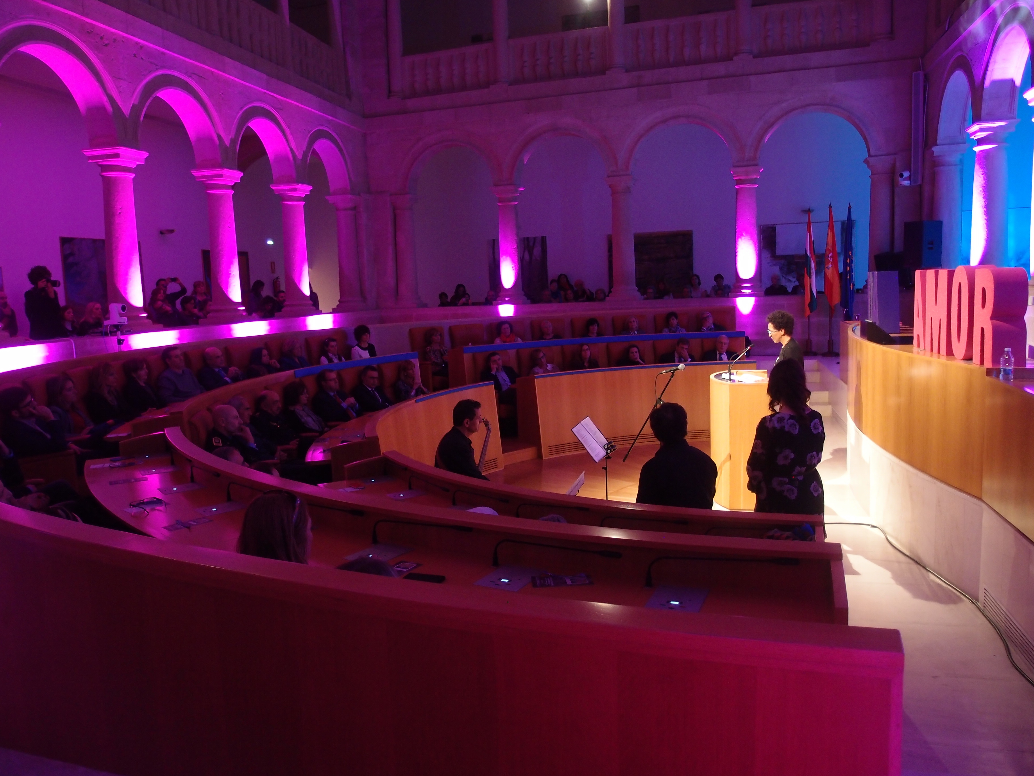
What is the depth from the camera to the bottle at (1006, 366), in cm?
405.0
